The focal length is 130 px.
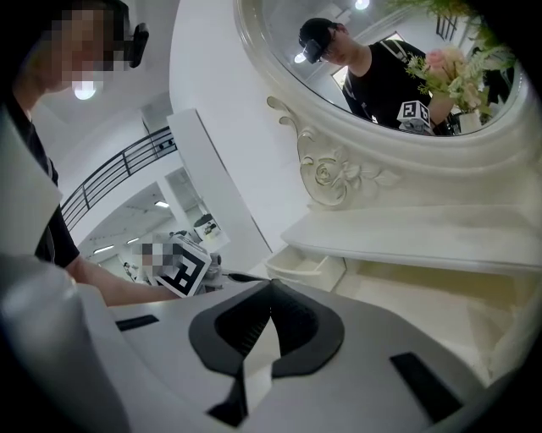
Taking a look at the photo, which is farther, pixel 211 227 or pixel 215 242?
pixel 211 227

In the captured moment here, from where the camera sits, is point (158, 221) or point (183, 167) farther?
point (158, 221)

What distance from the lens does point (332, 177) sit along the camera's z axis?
23.3cm

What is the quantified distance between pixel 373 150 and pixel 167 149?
12.499 ft

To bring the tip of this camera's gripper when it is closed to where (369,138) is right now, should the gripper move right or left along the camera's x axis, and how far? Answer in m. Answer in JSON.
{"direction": "right", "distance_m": 0.154}

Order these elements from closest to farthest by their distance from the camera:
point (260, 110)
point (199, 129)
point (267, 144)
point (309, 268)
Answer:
point (309, 268) → point (260, 110) → point (267, 144) → point (199, 129)

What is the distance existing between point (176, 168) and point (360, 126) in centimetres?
326.0

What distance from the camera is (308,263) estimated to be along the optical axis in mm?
299

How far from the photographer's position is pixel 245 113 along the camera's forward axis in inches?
15.97

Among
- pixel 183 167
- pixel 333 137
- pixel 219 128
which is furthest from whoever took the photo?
pixel 183 167

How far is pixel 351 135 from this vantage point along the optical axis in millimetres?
165

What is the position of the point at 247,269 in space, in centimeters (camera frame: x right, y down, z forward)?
(-19.6, 43.2, 100.5)

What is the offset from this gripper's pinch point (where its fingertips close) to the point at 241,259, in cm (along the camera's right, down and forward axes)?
(-23.0, 28.4, 87.5)

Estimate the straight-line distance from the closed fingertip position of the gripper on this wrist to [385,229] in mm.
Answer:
189

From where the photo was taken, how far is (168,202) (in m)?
2.282

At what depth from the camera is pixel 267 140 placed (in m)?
0.405

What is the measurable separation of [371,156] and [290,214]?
0.395 m

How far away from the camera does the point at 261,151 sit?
0.467 meters

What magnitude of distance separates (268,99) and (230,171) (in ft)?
2.315

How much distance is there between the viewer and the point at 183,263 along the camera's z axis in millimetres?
138

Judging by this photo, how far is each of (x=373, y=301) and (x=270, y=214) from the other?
60.0 cm

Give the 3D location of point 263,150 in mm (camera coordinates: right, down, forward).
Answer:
(-29, -255, 452)

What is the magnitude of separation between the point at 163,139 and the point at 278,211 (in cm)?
369.5

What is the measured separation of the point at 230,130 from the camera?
561mm

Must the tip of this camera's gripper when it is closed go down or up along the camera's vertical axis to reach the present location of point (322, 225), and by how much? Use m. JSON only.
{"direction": "up", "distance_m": 0.035}

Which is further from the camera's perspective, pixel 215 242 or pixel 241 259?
pixel 215 242

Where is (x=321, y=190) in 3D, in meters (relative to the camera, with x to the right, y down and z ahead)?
(0.122, -0.065, 0.296)
